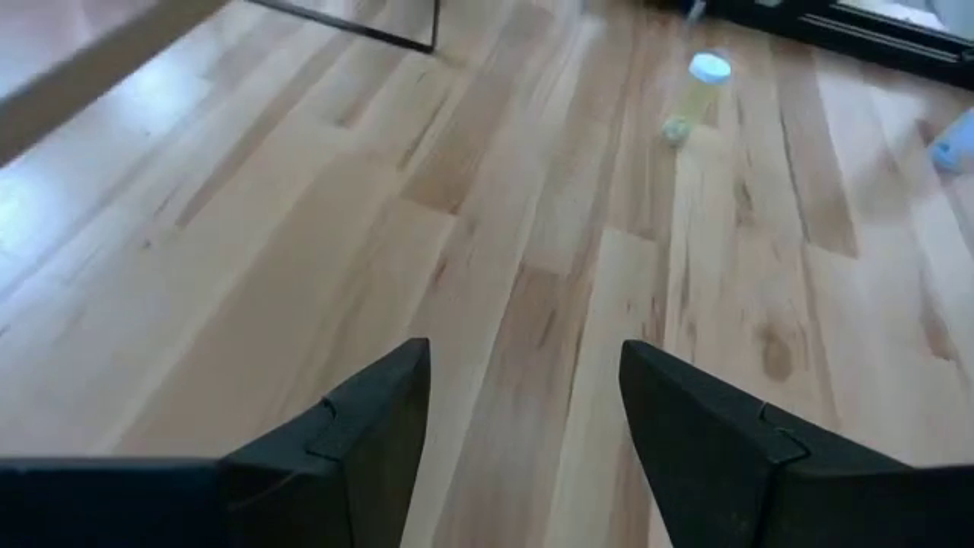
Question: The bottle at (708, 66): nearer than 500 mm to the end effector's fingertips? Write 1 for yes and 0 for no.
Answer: 1

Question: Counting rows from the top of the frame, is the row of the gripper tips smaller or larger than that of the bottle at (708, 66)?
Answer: larger

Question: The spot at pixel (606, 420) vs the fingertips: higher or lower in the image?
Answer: lower

